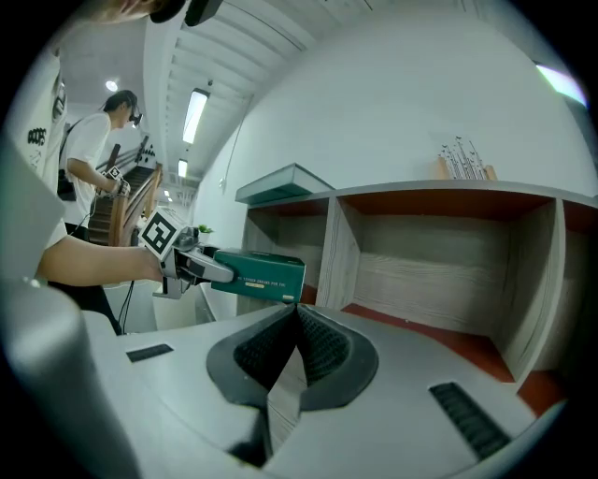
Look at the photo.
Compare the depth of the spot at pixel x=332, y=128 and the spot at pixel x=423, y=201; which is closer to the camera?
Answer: The spot at pixel x=423, y=201.
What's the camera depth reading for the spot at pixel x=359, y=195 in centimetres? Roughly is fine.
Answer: 19 centimetres.
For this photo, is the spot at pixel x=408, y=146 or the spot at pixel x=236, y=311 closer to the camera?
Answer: The spot at pixel x=408, y=146.
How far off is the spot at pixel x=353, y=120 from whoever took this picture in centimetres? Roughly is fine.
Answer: 34 centimetres.
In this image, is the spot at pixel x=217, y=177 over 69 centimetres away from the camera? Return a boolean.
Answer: True
